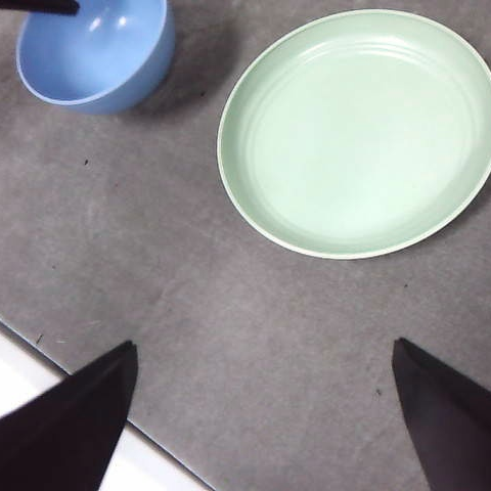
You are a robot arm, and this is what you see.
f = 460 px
- left or right: which way must the green plate at [360, 133] be moved to line up with the gripper?
A. left
B. right
- A
- Which sideways direction should the gripper take to stay clear of the blue bowl at [96, 60]?
A. left
B. right
- B
